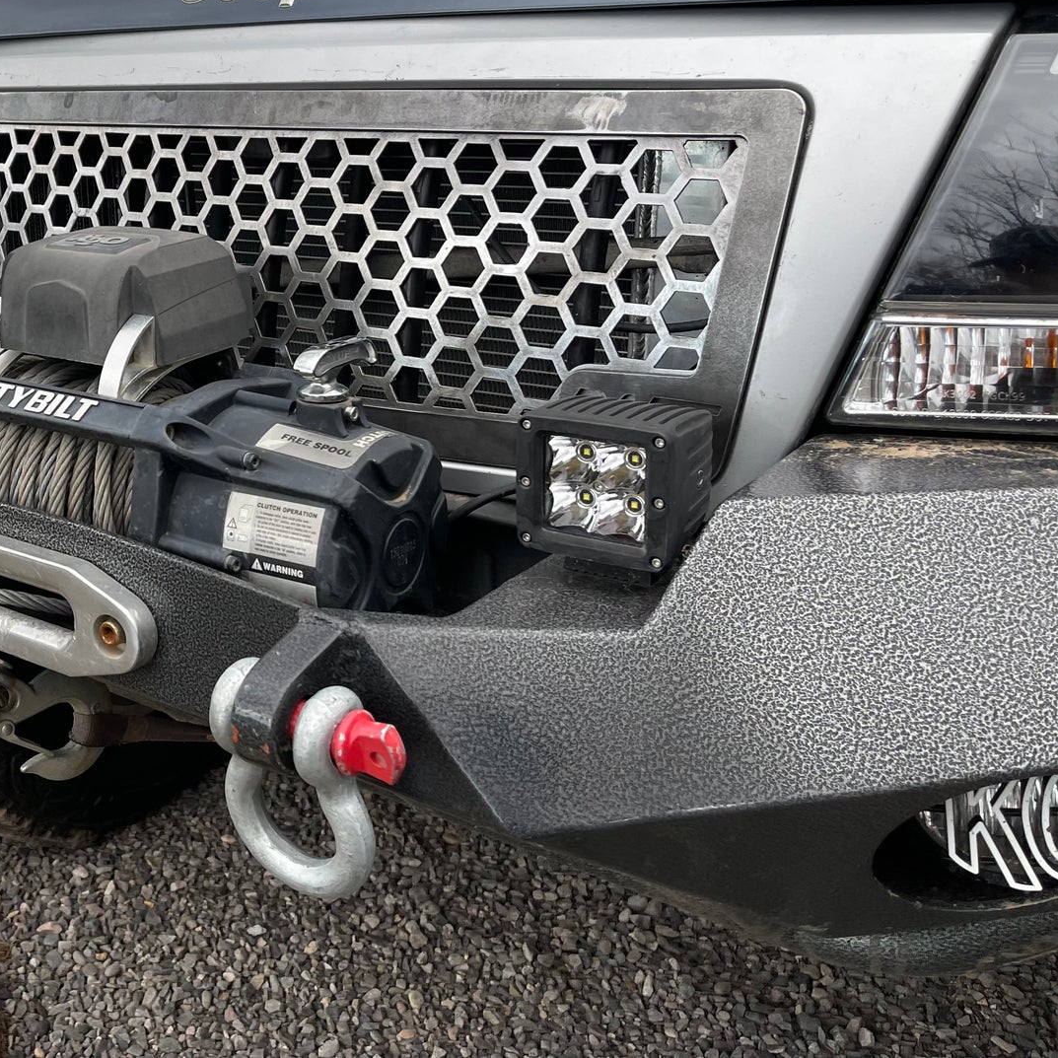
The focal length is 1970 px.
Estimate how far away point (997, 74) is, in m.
1.231
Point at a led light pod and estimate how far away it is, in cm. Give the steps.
Location: (613, 480)
Edge pixels: (520, 478), (709, 480)
Size in the image = √((709 - 520)² + (480 - 478)²) = 189 px
Real size ≈ 11.8 cm
Distance from the camera = focal length × real size / size in the image = 1970 × 11.8 / 189 = 123.0 cm
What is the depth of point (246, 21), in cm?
149.1
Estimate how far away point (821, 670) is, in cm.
112.4
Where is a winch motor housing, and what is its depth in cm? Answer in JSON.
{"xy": [158, 445], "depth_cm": 130.8}
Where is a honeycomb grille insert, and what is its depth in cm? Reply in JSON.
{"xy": [368, 240], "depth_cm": 144.1}
